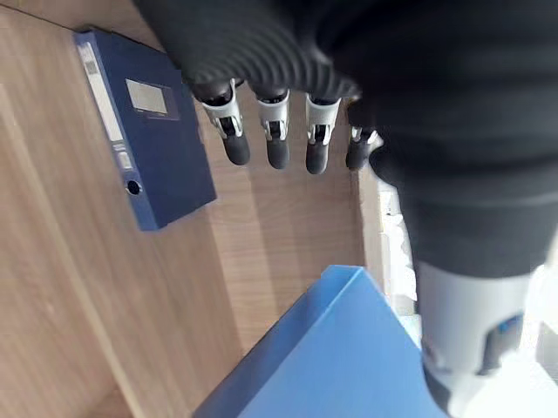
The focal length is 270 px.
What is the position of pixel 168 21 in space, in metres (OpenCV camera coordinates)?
(-0.029, -0.051, 0.069)

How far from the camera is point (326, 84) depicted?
0.270ft

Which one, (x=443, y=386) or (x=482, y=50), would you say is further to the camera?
(x=443, y=386)

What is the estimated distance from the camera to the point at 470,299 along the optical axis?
0.218ft

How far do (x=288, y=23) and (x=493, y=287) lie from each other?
0.252 feet

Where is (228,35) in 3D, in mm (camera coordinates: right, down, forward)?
(-14, -49, 70)

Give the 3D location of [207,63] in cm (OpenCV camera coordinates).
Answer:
(-2.4, -5.0, 8.4)

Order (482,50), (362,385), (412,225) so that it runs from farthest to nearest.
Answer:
(362,385), (412,225), (482,50)

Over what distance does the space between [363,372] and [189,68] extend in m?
0.171

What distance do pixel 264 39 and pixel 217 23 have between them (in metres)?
0.012

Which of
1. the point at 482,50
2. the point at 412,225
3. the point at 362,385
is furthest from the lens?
the point at 362,385

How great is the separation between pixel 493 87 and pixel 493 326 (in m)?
0.056

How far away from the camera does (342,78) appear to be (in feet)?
0.248

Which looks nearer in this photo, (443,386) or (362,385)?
(443,386)

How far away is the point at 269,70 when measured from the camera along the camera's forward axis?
0.081m

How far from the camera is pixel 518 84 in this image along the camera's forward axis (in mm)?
43

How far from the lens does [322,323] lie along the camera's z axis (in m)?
0.150

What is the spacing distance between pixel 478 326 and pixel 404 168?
0.146 ft

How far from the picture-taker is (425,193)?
0.060 meters

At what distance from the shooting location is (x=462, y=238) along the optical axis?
2.39 inches

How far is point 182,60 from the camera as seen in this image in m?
0.085

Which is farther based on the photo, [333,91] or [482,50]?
[333,91]

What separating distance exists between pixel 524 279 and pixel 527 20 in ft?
0.167
